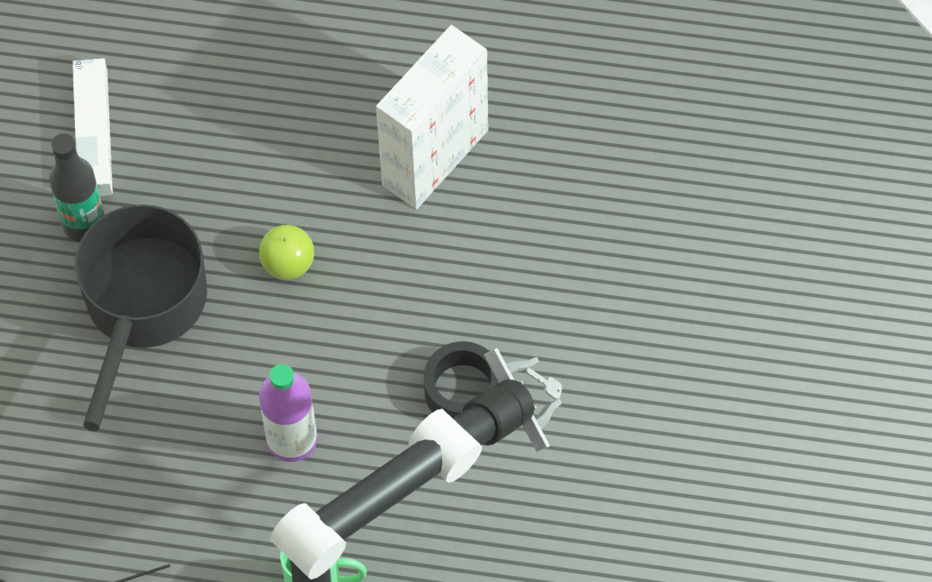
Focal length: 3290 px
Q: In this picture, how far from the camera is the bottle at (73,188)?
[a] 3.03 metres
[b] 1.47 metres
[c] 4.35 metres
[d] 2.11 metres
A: c
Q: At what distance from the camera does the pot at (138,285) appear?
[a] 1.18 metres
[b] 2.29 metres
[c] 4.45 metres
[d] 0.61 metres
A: c
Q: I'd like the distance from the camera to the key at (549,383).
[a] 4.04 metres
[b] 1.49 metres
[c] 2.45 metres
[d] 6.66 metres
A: a
